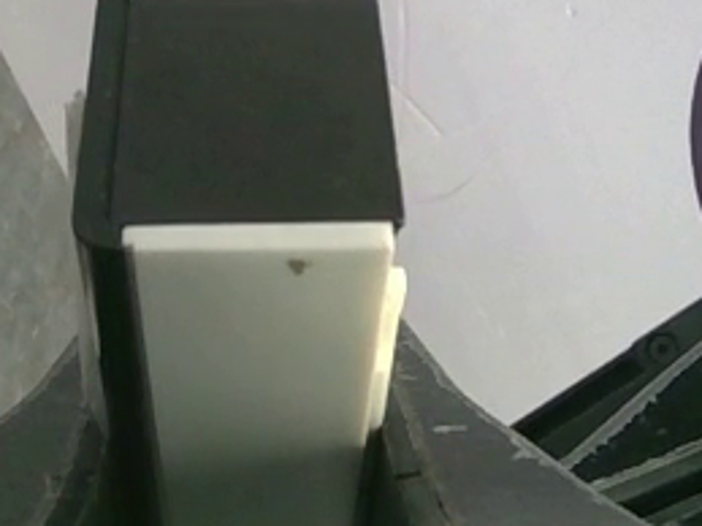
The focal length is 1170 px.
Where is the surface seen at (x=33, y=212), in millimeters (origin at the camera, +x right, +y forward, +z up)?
(-210, 759, 33)

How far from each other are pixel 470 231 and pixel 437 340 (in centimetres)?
9.0

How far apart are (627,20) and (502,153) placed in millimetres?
124

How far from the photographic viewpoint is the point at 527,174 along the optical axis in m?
0.84

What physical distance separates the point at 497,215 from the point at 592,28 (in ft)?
0.48

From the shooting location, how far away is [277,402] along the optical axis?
0.10m

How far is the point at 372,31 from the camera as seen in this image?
0.09 meters

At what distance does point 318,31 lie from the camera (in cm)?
9.1

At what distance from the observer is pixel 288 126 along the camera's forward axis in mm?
86

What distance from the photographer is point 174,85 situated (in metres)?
0.09

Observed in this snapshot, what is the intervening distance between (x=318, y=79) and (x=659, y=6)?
74.6cm

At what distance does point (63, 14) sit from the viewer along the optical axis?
82.2 cm

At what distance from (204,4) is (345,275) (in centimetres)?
2.6

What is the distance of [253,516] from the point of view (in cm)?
10.9

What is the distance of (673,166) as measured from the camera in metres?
0.83

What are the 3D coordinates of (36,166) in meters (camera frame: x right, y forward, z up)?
(-0.216, 0.787, 0.066)

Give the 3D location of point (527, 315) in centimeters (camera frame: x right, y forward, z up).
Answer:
(12.7, 87.7, -3.7)

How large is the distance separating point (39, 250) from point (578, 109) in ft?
1.24
